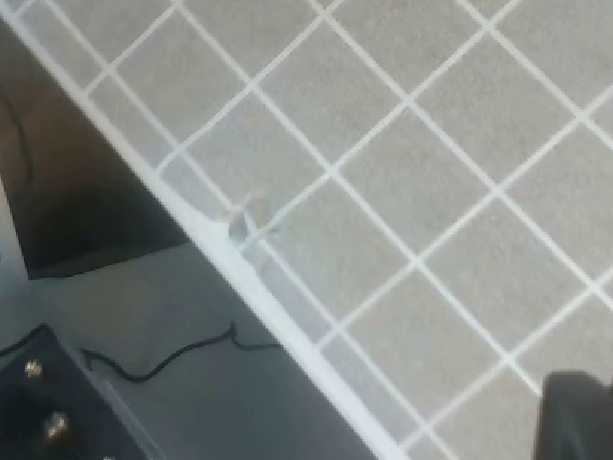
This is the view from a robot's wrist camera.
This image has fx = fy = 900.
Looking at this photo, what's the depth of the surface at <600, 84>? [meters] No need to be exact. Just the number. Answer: 0.33
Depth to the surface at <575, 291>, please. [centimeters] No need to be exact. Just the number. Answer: 32
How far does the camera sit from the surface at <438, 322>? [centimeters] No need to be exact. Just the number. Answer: 33
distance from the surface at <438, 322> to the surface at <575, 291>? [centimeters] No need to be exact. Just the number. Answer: 5
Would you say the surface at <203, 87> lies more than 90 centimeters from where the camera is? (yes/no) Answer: No
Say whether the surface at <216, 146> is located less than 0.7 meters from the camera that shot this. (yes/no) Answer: Yes
